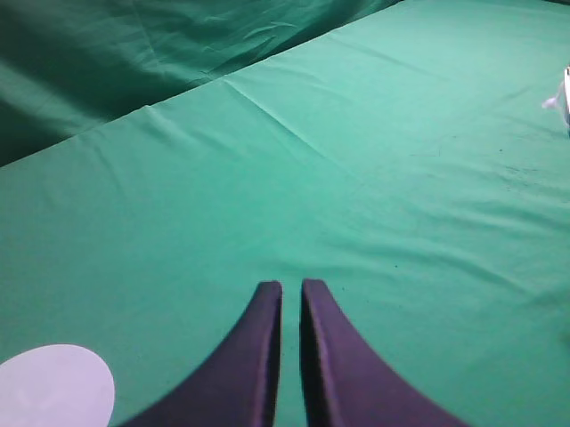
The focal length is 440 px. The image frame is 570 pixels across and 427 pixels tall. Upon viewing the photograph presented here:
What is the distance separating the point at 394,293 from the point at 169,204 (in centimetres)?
26.9

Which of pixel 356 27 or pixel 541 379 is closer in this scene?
pixel 541 379

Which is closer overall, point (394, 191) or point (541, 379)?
point (541, 379)

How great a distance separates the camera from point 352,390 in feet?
0.229

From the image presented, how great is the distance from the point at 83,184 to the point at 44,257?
4.64 inches

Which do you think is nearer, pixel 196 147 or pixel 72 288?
pixel 72 288

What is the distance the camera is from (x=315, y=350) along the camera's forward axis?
0.085m

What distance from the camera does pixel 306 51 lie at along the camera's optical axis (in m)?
0.755

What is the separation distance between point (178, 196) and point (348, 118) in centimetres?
24.3

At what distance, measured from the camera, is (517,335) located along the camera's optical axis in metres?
0.330

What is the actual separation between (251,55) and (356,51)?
0.601ft

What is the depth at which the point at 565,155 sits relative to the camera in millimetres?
467

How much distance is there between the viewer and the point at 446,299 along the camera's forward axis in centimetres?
36.1

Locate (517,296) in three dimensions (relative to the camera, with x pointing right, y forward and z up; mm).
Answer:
(186, 354, -79)

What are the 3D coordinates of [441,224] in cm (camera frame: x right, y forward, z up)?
(14.9, 42.0, -2.5)

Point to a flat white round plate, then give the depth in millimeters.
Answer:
(54, 386), 347 millimeters

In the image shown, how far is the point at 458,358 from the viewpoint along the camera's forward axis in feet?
1.063

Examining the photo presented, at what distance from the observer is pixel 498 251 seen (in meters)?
0.389
